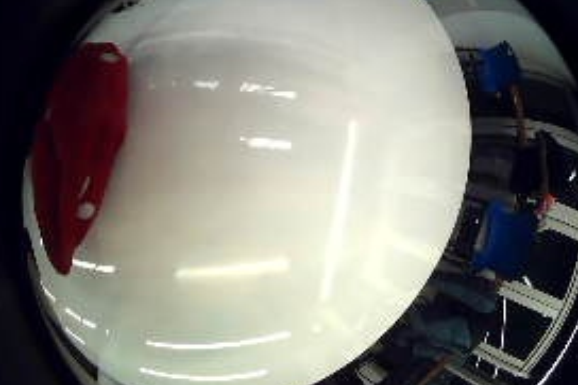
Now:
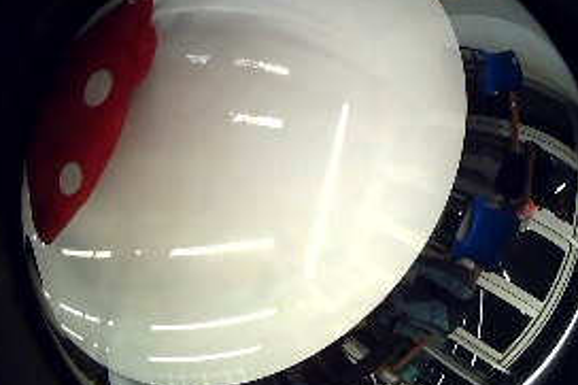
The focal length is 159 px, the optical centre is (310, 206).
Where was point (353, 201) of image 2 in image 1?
[332, 211]
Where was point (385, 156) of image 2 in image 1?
[373, 153]
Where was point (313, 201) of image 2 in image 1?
[271, 211]
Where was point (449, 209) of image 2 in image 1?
[466, 219]
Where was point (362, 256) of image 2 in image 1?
[356, 281]
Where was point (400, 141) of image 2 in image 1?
[392, 135]
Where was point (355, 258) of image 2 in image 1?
[347, 284]
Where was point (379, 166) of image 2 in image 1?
[365, 167]
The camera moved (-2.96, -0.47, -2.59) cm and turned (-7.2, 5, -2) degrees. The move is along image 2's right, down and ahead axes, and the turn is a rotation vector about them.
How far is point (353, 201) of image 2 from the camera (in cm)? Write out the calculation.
Same point in image 1: (332, 211)
Lens distortion: small
Corrected for the turn = (332, 211) rotated by (7.2, -5, 2) degrees = (318, 192)
Parallax in x = 318 − 353 = -35 px
Pixels from centre = 318 − 310 = 8 px
Depth = (focal length × move right − pixels from centre × move ahead) / parallax = (159 × (-2.96) − 8 × (-2.59)) / (-35) = (-470.64 − (-20.72)) / (-35) = -449.92 / (-35) = 12.9 cm
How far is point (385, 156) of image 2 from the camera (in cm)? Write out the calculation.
Same point in image 1: (373, 153)
Lens distortion: too large to triangulate
Depth by eye ≈ 13.0 cm
